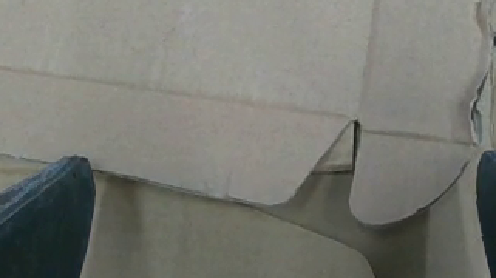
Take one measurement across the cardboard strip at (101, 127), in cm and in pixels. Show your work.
True size ≈ 2.1 cm
Edge pixels: (96, 167), (108, 85)
Size in pixels = √((108 - 96)² + (167 - 85)²) = 83 px
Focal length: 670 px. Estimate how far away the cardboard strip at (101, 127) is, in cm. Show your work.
Distance from the camera = focal length · true size / size in pixels = 670 · 2.1 / 83 = 17.0 cm
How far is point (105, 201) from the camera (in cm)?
16.1
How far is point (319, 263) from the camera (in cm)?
15.4
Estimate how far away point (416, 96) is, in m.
0.159
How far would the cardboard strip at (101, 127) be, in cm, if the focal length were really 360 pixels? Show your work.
Distance from the camera = focal length · true size / size in pixels = 360 · 2.1 / 83 = 9.1 cm
